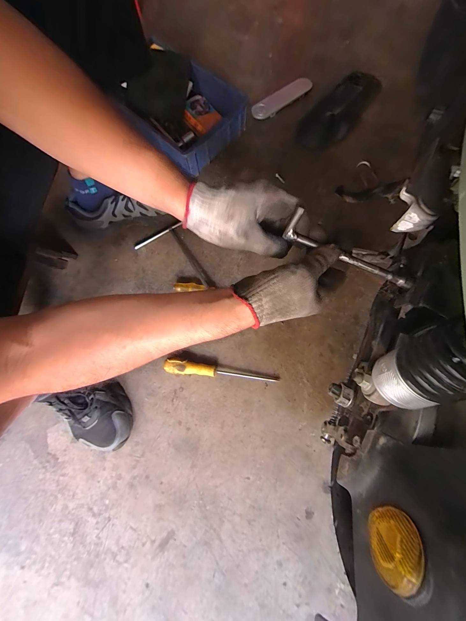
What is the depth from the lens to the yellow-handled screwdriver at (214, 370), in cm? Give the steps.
Opposite edges: (163, 366), (278, 376)
Physical span parallel to the image plane ≈ 24.7 cm
Span in pixels = √((278 − 163)² + (376 − 366)²) = 115 px
Focal length ≈ 230 px
Distance = focal length × physical span ÷ span in pixels = 230 × 24.7 ÷ 115 = 49.4 cm
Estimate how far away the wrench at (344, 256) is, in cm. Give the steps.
Opposite edges: (294, 212), (409, 289)
Physical span parallel to the image plane ≈ 15.3 cm
Span in pixels = √((409 − 294)² + (289 − 212)²) = 138 px
Distance = focal length × physical span ÷ span in pixels = 230 × 15.3 ÷ 138 = 25.5 cm
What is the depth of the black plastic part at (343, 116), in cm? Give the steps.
Opposite edges: (375, 76), (304, 147)
Physical span parallel to the image plane ≈ 27.9 cm
Span in pixels = √((375 − 304)² + (147 − 76)²) = 100 px
Distance = focal length × physical span ÷ span in pixels = 230 × 27.9 ÷ 100 = 64.2 cm
